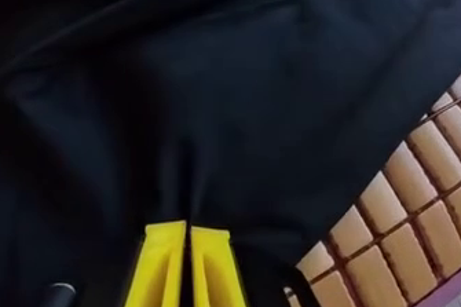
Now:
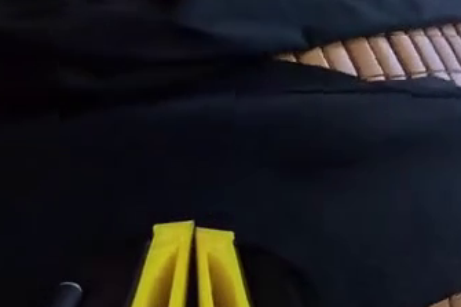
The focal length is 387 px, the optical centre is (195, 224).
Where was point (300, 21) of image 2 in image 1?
out of view
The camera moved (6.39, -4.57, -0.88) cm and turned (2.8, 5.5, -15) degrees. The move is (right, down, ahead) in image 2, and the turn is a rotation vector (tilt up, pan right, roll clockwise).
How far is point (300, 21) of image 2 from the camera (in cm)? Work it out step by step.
In image 1: out of view, so can't triangulate
Depth ~ 26.8 cm
